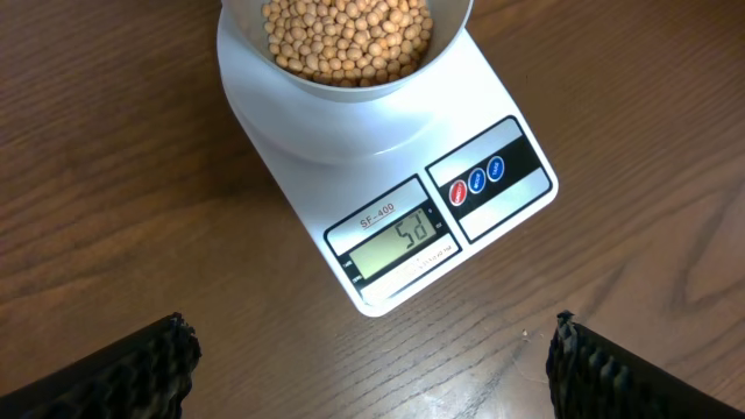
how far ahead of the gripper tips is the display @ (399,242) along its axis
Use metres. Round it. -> 0.12 metres
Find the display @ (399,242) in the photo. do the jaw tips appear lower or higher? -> lower
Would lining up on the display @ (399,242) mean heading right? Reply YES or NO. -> YES
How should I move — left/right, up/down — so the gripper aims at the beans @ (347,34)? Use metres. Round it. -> 0.01 metres left, 0.07 metres up
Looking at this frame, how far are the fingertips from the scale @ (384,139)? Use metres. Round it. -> 0.14 metres
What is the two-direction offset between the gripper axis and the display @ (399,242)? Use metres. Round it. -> 0.02 metres right, 0.04 metres down
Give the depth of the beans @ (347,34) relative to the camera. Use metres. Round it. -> 0.20 metres
